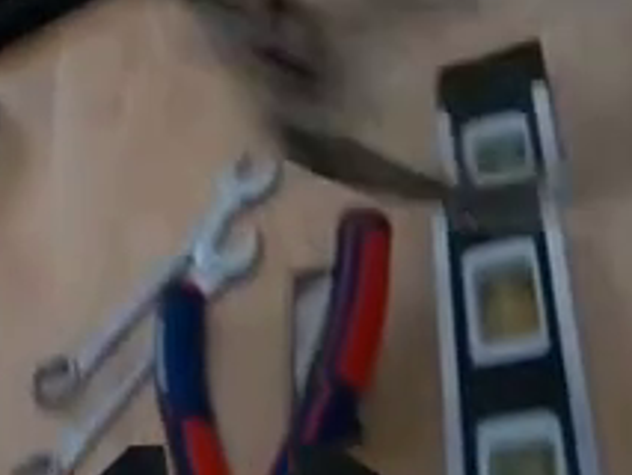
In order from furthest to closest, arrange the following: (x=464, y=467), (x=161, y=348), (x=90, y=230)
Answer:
(x=90, y=230) → (x=161, y=348) → (x=464, y=467)

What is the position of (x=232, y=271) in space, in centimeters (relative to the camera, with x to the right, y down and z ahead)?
(-3.4, 1.4, 38.1)

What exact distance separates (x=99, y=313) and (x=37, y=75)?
20.2 centimetres

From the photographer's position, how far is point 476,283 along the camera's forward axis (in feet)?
1.06

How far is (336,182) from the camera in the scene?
390mm

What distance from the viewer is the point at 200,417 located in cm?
33.3

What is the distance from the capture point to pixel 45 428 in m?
0.37

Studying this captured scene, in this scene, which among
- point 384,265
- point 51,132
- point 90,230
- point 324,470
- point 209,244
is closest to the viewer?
point 324,470

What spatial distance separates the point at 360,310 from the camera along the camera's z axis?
1.018 feet

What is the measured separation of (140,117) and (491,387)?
0.826 feet

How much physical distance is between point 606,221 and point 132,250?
7.64 inches

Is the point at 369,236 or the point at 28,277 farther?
the point at 28,277

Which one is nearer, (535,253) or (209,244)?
(535,253)

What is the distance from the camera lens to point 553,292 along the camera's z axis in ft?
1.02

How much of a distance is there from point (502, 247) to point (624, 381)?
0.06 meters

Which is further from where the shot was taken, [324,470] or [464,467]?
[464,467]

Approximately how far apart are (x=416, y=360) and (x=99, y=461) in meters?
0.12

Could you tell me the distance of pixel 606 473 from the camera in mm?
279

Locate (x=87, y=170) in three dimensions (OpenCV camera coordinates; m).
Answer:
(-0.114, -0.033, 0.469)

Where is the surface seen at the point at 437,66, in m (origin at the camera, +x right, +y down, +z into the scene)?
(0.047, -0.069, 0.414)

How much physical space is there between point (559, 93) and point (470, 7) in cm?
7.1

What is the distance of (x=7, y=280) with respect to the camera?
0.44m

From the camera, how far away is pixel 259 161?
0.42m
